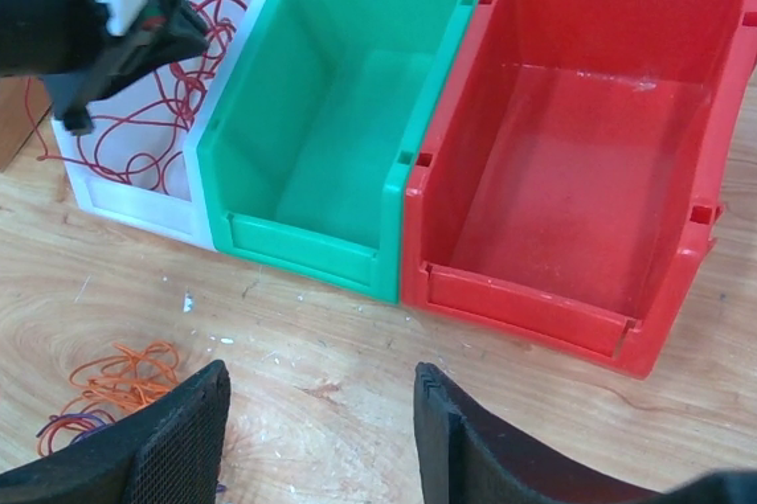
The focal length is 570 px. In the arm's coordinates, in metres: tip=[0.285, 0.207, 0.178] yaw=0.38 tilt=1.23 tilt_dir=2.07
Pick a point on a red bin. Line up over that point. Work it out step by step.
Red bin: pixel (563, 207)
Where the gripper would land: (437, 443)
Error right in the image ≈ 0.076 m
Error up in the image ≈ 0.123 m
Image right, in the arm's axes = (cos(yaw), sin(yaw)) = (cos(0.38), sin(0.38)) = (0.929, 0.371)
Image up, in the arm's axes = (-sin(yaw), cos(yaw)) = (-0.371, 0.929)
Move = error right · image right + error up · image up = 0.076 · (0.929, 0.371) + 0.123 · (-0.371, 0.929) = (0.025, 0.142) m
New position = tip + move = (0.285, 0.207) + (0.025, 0.142) = (0.310, 0.349) m
Distance to move = √(0.025² + 0.142²) = 0.144 m
Lined up to begin with (within 0.02 m)? 0.144 ≥ 0.02, so no
